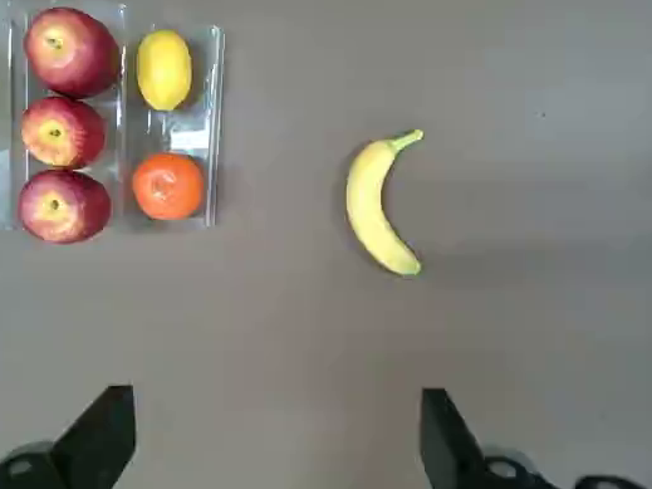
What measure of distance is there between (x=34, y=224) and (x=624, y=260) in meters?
0.67

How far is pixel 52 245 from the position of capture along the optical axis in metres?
0.60

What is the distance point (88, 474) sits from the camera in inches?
4.42

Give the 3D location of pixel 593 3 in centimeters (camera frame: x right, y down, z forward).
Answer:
(30.5, -27.5, 55.9)

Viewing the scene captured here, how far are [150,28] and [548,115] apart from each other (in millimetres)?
478

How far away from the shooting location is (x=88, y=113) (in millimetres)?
473

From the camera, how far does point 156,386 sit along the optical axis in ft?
2.07

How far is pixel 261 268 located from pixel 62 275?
255mm

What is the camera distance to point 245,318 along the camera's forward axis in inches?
24.33

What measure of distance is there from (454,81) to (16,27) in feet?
1.62

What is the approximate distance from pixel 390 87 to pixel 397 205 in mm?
140

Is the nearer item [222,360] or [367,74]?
[367,74]

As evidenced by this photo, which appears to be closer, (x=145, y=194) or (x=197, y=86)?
(x=145, y=194)

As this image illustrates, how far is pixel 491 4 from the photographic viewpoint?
558mm

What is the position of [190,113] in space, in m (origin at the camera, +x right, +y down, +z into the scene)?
(-0.162, -0.155, 0.570)

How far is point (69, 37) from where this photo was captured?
16.96 inches

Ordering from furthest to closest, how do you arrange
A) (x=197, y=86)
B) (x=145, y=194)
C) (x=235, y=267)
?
1. (x=235, y=267)
2. (x=197, y=86)
3. (x=145, y=194)

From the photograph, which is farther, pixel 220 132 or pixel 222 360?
pixel 222 360

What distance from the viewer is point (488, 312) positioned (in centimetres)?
62.2

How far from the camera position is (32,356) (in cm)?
61.9

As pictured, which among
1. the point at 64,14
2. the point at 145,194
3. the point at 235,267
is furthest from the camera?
the point at 235,267

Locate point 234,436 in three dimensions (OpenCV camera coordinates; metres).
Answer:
(-0.122, 0.255, 0.643)

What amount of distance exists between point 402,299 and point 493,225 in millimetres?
143
